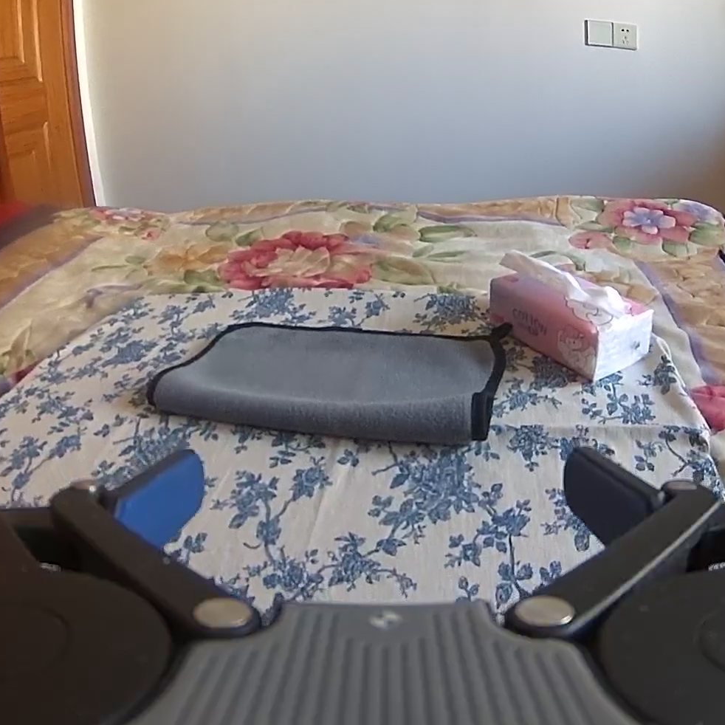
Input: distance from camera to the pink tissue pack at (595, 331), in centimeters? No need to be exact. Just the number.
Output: 47
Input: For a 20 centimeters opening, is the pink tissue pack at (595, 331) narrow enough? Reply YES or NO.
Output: YES
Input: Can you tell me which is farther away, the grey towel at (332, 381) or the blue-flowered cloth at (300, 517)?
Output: grey towel
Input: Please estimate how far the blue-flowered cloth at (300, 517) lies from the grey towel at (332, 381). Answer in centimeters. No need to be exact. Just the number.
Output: 17
